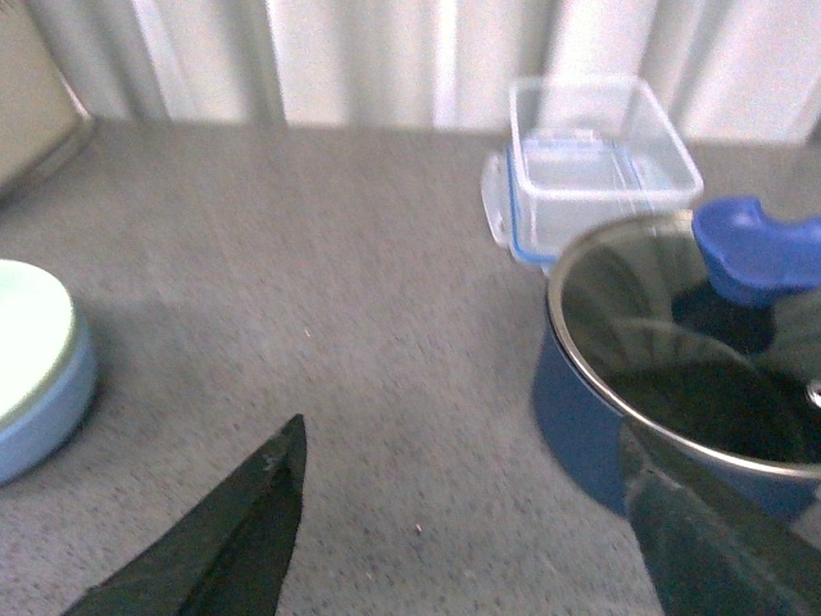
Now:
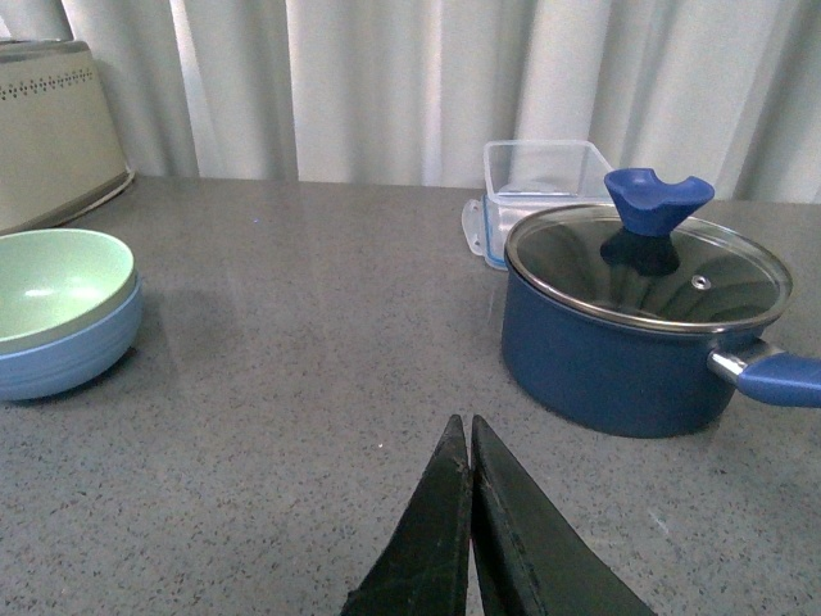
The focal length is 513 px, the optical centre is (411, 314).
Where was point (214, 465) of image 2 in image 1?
hidden
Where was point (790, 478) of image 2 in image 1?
out of view
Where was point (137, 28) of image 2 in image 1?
out of view
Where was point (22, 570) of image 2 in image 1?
out of view
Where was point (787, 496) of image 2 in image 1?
out of view
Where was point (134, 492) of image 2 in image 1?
out of view
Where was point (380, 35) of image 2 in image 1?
out of view
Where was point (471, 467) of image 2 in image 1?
on the gripper
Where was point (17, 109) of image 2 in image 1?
out of view
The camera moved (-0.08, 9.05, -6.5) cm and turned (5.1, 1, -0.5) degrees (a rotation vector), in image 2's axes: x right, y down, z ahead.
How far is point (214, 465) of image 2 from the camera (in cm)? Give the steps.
Match in image 1: hidden, so can't triangulate
Depth: about 29.6 cm
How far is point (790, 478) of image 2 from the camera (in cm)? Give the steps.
Match in image 1: out of view, so can't triangulate
Depth: about 29.2 cm
